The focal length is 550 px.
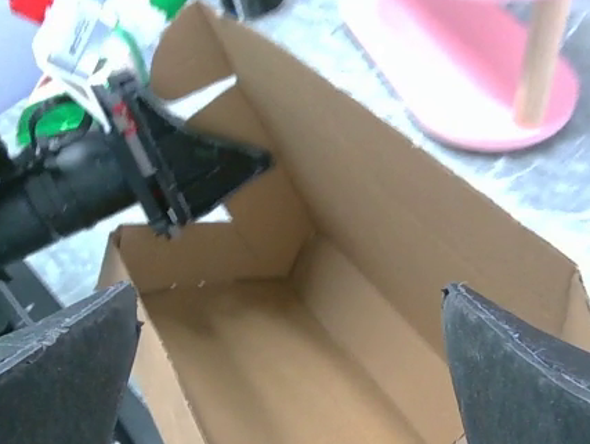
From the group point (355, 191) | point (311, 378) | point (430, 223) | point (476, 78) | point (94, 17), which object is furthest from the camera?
point (476, 78)

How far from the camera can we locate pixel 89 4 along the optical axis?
295 millimetres

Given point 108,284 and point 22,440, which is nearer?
point 22,440

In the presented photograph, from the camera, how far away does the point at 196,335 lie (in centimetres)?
39.9

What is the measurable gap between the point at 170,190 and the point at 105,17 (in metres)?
0.110

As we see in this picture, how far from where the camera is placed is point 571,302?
193mm

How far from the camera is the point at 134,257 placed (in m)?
0.391

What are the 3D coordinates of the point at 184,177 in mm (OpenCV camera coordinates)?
(-74, -30, 369)

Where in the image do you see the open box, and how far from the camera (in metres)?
(311,314), 0.475 metres

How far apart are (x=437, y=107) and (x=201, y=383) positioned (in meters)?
0.390

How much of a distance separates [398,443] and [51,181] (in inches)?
11.45

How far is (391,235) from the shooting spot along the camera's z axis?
33.1cm

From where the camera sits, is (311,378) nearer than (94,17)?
No

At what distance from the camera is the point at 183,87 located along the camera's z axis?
0.350 m

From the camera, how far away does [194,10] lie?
12.69 inches

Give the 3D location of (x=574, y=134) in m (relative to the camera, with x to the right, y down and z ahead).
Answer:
(0.296, -0.092, 0.567)

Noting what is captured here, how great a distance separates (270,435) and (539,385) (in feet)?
0.968

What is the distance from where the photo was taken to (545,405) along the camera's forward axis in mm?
84
